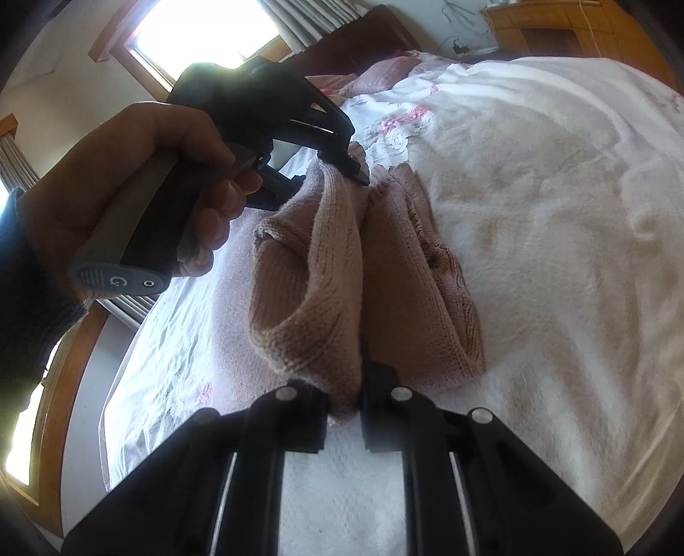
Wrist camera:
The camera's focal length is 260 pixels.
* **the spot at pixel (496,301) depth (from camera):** 13.8 cm
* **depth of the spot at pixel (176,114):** 8.7 cm
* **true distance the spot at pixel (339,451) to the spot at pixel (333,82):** 147.4 cm
